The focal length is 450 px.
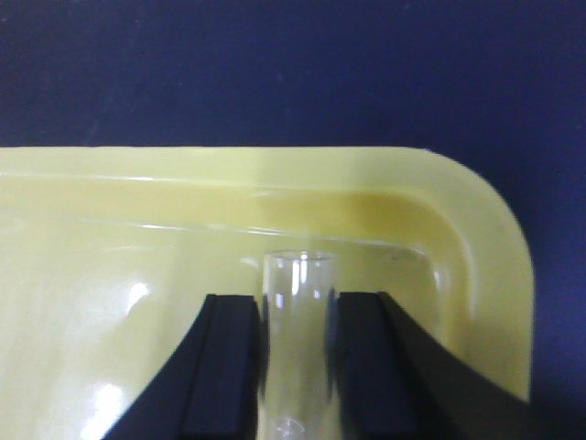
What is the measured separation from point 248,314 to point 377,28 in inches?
5.01

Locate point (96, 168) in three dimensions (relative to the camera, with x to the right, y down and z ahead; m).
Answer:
(-0.076, -0.015, 0.177)

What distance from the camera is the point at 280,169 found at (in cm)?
14.3

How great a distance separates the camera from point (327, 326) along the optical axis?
103mm

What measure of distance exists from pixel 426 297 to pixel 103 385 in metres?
0.14

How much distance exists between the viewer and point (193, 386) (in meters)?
0.08

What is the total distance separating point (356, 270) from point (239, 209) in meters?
0.05

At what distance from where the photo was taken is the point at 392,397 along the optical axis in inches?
3.03

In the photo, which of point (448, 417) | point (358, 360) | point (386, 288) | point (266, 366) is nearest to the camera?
point (448, 417)

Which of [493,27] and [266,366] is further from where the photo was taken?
[493,27]

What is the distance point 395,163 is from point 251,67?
0.10m

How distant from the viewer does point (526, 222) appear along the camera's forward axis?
0.441 ft

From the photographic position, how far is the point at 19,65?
280 mm

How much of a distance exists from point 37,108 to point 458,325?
0.25 m

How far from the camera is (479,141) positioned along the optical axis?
147 millimetres

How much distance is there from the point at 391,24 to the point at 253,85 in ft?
0.20

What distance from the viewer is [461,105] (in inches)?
6.02

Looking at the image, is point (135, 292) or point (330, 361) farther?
point (135, 292)

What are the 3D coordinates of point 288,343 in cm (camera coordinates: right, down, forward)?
(-0.1, 3.2, 10.6)

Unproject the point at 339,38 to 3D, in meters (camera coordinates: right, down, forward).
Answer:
(0.019, -0.068, 0.182)

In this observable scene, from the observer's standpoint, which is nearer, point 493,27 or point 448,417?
point 448,417

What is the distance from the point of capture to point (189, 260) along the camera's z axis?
0.612 ft

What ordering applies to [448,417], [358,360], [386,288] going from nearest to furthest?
[448,417] → [358,360] → [386,288]
